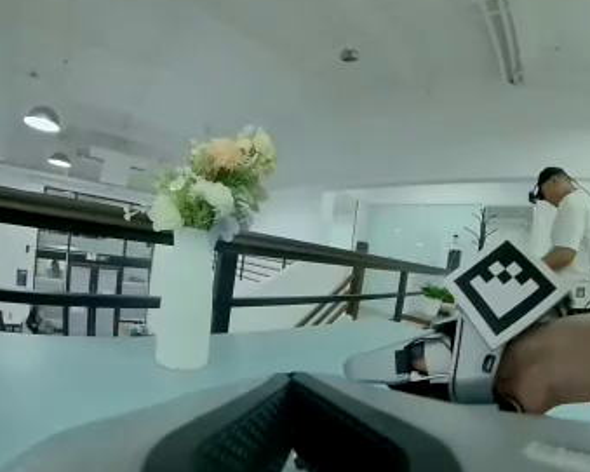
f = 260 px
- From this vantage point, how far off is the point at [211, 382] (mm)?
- 368 millimeters
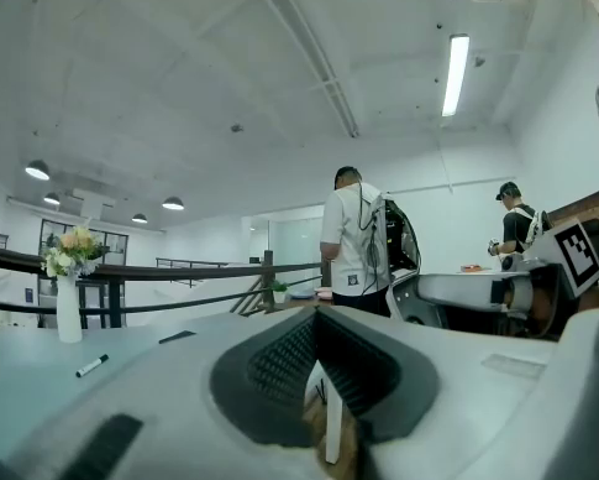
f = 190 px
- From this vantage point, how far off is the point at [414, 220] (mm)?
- 2673 millimeters
